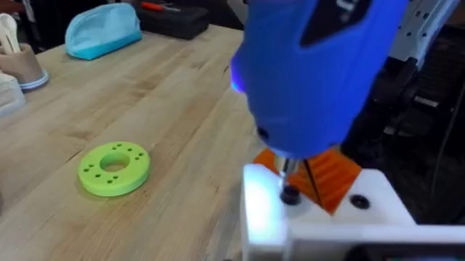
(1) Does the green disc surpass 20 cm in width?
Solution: No
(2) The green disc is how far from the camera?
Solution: 32.5 cm
